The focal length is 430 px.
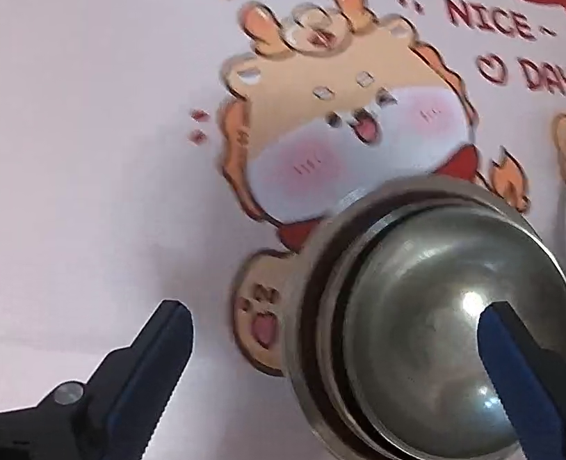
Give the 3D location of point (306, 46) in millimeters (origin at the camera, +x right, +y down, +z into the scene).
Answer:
(15, -125, 273)

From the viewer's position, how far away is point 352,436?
0.163m

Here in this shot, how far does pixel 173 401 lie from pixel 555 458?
19.1 centimetres

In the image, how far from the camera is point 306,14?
0.281 metres

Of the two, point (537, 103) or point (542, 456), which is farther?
point (537, 103)

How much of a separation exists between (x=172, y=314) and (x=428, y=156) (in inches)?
8.19

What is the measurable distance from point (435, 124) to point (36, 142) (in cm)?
26.4

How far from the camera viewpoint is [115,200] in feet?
0.765

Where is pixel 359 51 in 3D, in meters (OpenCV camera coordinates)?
(0.052, -0.125, 0.278)

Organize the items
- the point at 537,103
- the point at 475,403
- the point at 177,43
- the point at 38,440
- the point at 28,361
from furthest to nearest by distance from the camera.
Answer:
the point at 537,103, the point at 177,43, the point at 28,361, the point at 475,403, the point at 38,440

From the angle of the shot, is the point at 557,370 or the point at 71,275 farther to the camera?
the point at 71,275

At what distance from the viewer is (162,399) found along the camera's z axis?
9.8 cm

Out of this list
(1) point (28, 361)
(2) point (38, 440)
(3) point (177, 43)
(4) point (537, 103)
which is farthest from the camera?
(4) point (537, 103)

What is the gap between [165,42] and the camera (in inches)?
10.31

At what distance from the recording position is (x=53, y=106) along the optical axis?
0.794 ft

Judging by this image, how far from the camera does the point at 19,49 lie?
0.249 metres

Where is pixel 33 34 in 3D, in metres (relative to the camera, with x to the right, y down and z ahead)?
(-0.190, -0.137, 0.253)

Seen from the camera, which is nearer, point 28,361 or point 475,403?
point 475,403

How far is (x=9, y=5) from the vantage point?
257 mm

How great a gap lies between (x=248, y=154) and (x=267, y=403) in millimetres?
142

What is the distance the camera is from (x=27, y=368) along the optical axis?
0.204 m

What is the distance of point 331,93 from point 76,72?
6.80 inches

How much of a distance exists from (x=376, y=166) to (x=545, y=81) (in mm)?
189
